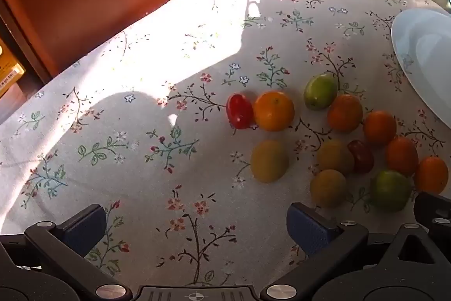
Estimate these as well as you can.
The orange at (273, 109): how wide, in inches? 1.3 in.
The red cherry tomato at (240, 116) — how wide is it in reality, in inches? 0.8 in.
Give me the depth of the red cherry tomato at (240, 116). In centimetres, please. 22.0 cm.
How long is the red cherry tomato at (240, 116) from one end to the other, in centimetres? 2.9 cm.
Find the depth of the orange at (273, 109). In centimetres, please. 21.2 cm.
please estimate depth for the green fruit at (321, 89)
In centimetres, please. 21.8 cm.
